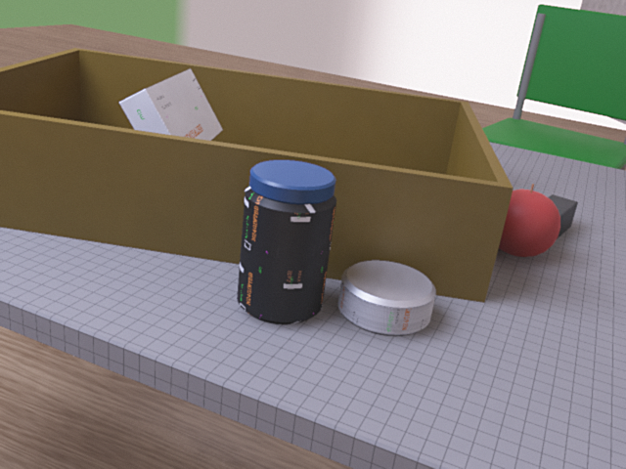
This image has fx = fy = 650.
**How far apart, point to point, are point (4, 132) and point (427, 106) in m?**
roughly 0.577 m

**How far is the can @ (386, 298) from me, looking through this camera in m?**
roughly 0.551 m

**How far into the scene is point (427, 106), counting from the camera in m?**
roughly 0.957 m

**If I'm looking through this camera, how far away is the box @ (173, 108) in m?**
roughly 0.771 m

